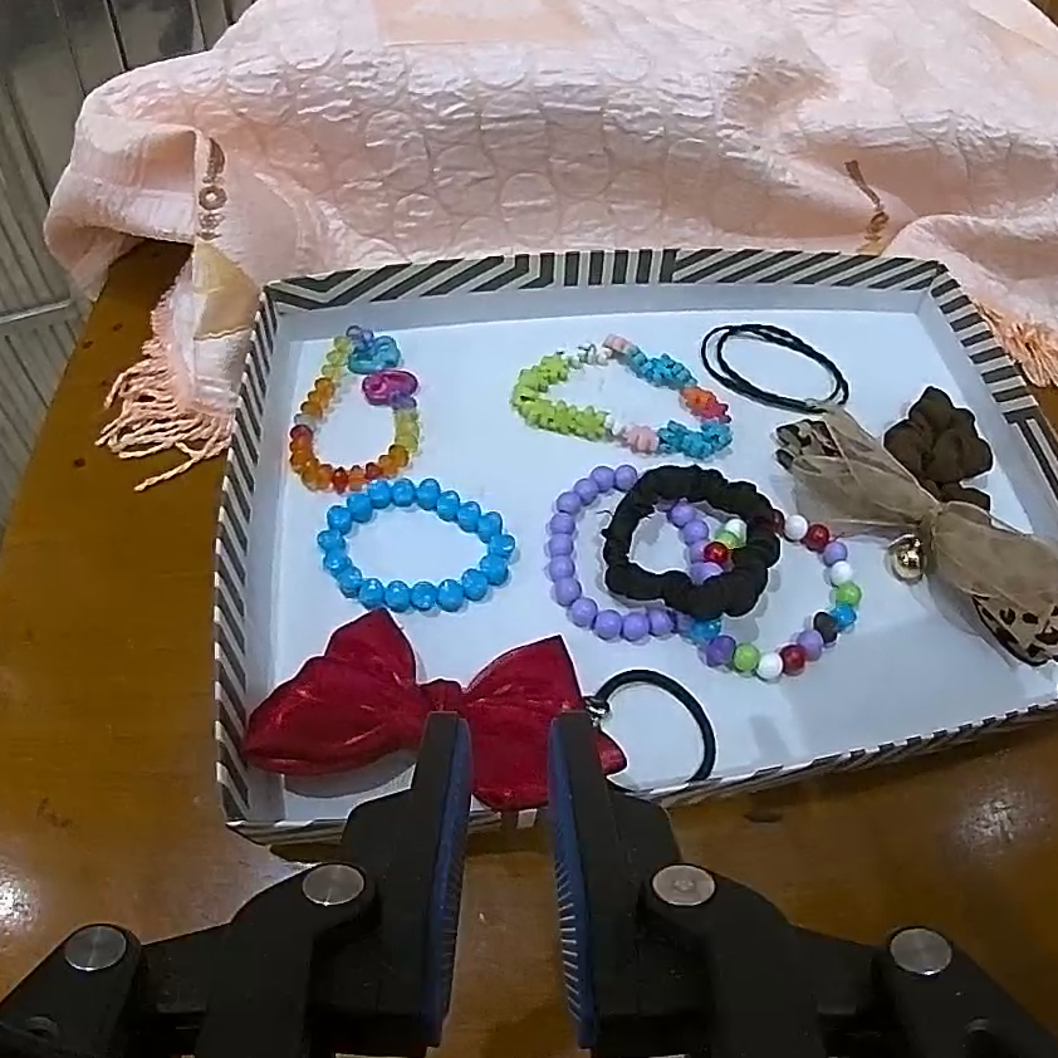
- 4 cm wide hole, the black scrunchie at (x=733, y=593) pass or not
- no
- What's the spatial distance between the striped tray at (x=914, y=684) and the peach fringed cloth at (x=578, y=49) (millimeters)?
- 304 mm
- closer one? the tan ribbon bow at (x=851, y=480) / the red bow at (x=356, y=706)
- the red bow
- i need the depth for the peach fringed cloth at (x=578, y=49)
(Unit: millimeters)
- 302 mm
